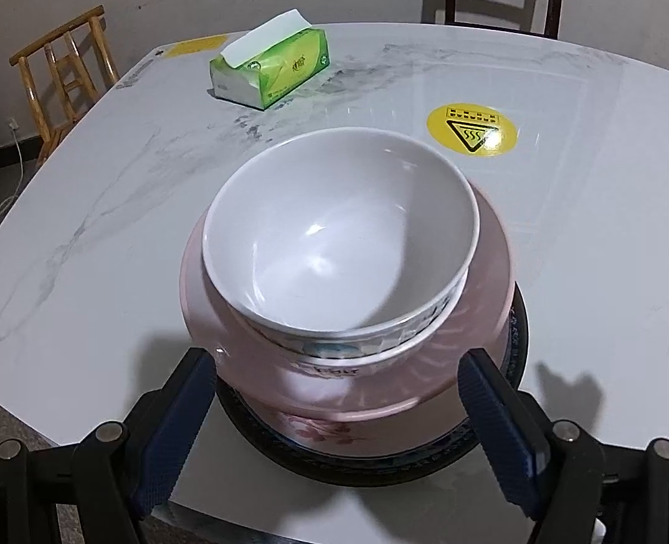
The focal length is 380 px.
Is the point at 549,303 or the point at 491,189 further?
the point at 491,189

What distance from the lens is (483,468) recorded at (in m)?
0.20

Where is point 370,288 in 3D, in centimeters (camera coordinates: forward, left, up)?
(19.4, -1.8, -0.8)

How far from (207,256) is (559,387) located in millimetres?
225

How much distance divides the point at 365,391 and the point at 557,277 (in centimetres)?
20.6

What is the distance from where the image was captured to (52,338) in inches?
10.93

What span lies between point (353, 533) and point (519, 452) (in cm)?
16.0

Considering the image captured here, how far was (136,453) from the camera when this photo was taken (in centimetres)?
6.8

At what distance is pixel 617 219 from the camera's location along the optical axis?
281mm

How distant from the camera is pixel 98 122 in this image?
0.49 metres

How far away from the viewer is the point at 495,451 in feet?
0.28

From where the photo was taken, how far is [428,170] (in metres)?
0.17

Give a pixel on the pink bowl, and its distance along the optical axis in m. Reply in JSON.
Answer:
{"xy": [376, 377], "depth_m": 0.137}

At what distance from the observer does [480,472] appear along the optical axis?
194mm

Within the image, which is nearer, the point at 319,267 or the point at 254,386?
the point at 254,386

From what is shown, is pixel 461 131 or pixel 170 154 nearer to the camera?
pixel 461 131

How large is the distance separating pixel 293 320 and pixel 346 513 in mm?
119

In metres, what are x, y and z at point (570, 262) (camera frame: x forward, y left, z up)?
(0.264, -0.187, 0.005)
